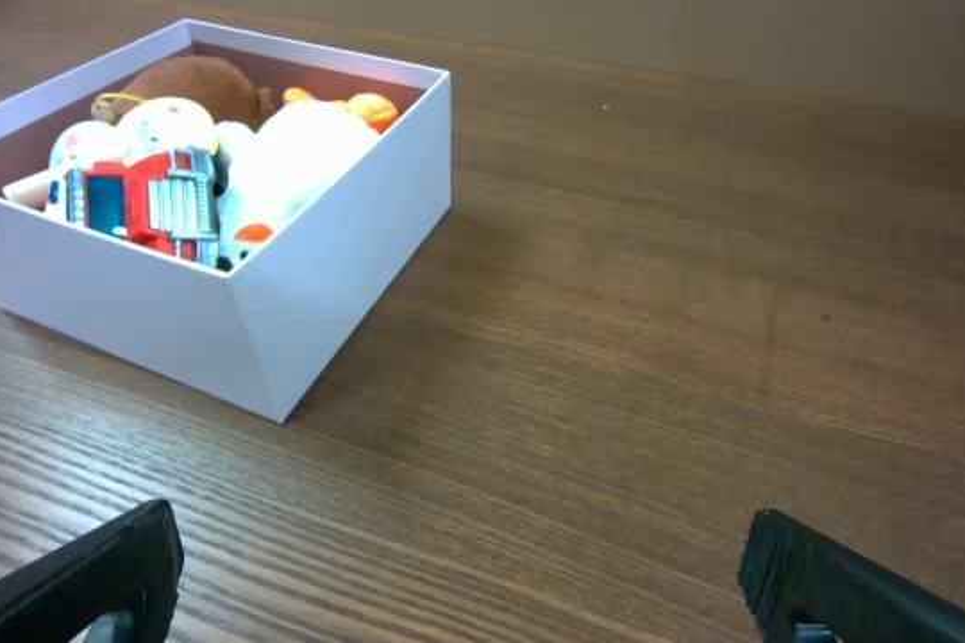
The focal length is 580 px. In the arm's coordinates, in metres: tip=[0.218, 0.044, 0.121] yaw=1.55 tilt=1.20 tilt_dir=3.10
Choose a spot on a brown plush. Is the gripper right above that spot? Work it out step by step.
Brown plush: pixel (201, 79)
Where the gripper would land: below the picture
Offset right in the picture ≈ -0.155 m
Offset up in the picture ≈ 0.287 m
Picture right, in the arm's axes = (cos(yaw), sin(yaw)) = (cos(1.55), sin(1.55)) = (0.021, 1.000)
Picture up, in the arm's axes = (-sin(yaw), cos(yaw)) = (-1.000, 0.021)
Move = offset right × picture right + offset up × picture up = -0.155 × (0.021, 1.000) + 0.287 × (-1.000, 0.021) = (-0.290, -0.149) m
New position = tip + move = (0.218, 0.044) + (-0.290, -0.149) = (-0.072, -0.105) m
Length of the move = √((-0.290)² + (-0.149)²) = 0.326 m
Lined up (within 0.02 m)? 0.326 ≥ 0.02, so no
